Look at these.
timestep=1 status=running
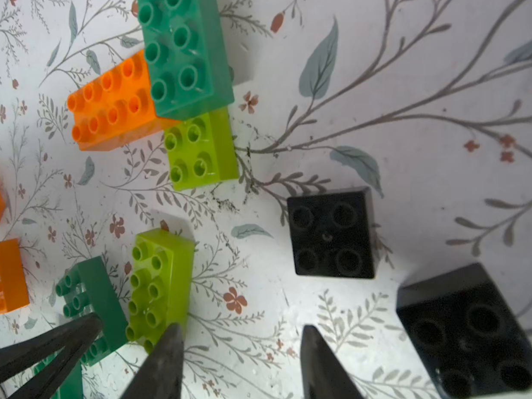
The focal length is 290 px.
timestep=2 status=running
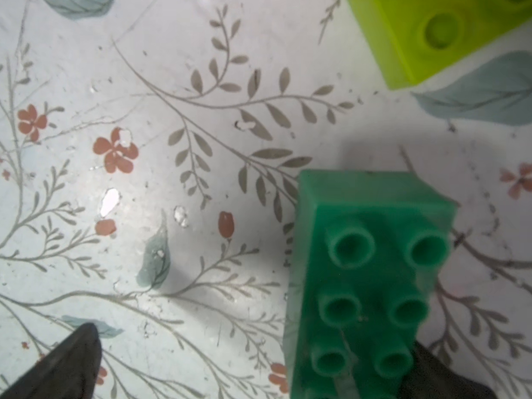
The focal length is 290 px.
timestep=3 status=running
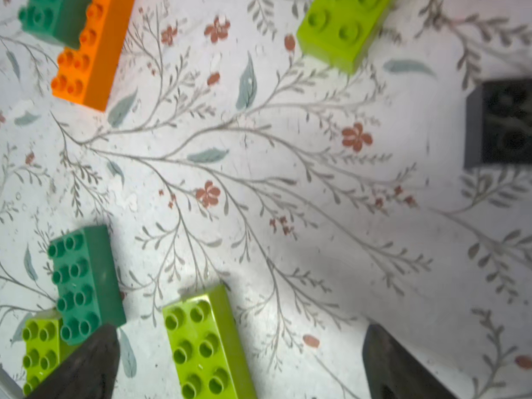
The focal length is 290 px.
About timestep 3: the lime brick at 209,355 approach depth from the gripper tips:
0.029 m
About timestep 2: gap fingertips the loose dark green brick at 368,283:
0.047 m
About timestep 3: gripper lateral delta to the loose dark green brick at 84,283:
left 0.101 m
